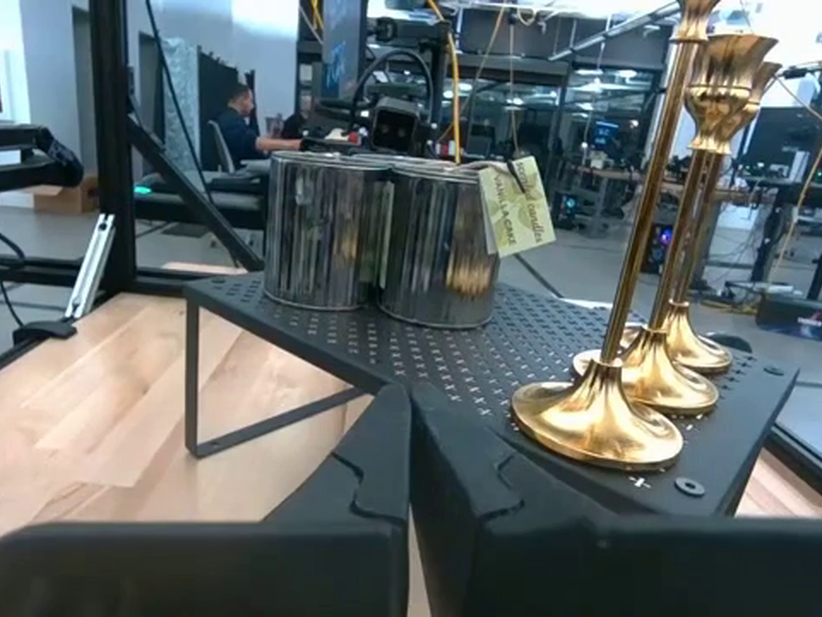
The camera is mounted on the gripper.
the gold candle stick holder at (596, 427) camera depth: 0.209 meters
estimated width of the paper tag at (518, 208): 0.034 meters
